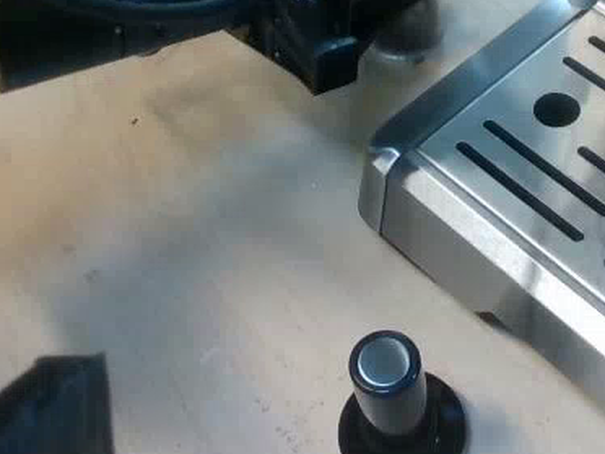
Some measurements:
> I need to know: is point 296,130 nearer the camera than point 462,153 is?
No
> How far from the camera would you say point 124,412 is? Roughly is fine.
Roughly 17 inches.
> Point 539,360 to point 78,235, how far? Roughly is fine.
My estimate is 9 inches.
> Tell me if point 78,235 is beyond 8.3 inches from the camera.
Yes
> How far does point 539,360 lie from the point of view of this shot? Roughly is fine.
Somewhere near 16 inches.
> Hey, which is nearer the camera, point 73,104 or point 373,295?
Point 373,295, I think.
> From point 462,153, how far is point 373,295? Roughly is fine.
Straight line: 3 inches.
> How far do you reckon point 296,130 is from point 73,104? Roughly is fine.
I get 5 inches.
